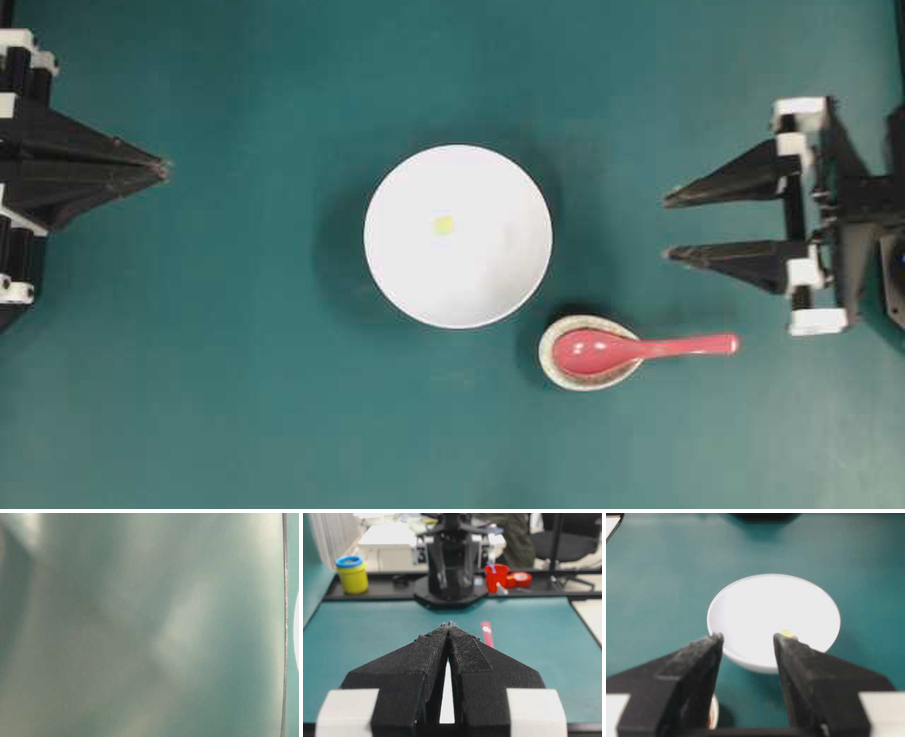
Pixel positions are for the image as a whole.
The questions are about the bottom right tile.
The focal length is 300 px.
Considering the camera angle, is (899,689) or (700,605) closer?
(899,689)

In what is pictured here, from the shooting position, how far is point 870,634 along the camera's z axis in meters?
0.425

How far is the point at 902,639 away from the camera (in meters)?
0.417

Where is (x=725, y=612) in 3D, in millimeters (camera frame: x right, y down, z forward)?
(-37, -22, 392)

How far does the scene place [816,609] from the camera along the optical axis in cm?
39.8

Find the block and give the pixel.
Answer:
(788, 633)

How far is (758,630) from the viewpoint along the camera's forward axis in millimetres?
414

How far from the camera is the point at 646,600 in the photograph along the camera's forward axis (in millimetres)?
479

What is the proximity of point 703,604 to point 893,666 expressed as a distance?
0.925 ft

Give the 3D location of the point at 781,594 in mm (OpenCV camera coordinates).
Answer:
(38, -48, 421)

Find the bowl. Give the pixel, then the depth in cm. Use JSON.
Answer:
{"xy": [759, 601], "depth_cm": 42.2}

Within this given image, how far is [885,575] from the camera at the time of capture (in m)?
0.526

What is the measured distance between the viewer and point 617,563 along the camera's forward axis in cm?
55.4

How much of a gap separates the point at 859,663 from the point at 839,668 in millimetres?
313

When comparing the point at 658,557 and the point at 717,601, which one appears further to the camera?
the point at 658,557

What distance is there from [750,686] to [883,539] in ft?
1.474

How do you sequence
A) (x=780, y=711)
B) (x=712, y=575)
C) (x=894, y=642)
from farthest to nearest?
1. (x=712, y=575)
2. (x=894, y=642)
3. (x=780, y=711)

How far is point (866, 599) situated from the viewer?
1.571 ft

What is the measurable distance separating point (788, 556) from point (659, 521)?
308 millimetres
